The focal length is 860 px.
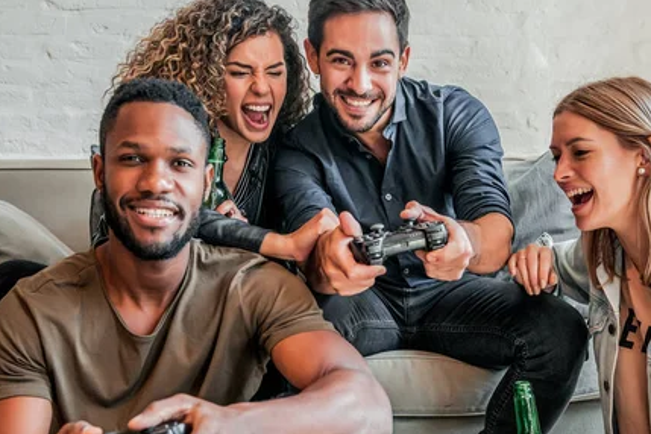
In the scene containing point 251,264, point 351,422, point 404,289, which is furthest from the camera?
point 404,289

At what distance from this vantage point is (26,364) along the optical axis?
3.87 feet

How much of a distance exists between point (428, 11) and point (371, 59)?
987 mm

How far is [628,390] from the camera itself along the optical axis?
1374 millimetres

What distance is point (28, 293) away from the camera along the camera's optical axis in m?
1.23

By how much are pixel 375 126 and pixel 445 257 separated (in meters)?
0.42

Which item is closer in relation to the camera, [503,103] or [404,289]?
[404,289]

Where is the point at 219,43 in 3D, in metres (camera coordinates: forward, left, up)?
(1.79, 0.22, 0.36)

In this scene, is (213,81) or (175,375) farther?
(213,81)

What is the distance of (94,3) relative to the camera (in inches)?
101

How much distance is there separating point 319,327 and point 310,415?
200 millimetres

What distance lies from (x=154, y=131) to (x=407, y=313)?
69 cm

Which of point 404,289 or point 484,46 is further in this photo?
point 484,46

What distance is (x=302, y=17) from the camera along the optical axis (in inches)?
102

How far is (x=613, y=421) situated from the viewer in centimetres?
140

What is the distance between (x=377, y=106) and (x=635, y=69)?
1.30m

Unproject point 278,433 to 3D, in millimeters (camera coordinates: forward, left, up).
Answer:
(1018, 56, -259)

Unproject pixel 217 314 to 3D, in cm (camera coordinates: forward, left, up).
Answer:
(126, 16, -14)

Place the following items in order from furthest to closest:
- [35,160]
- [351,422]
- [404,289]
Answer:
[35,160]
[404,289]
[351,422]

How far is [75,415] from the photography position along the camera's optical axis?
3.96 feet

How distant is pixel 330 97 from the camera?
5.75 ft

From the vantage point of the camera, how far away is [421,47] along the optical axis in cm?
263

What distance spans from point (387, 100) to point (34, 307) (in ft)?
2.76
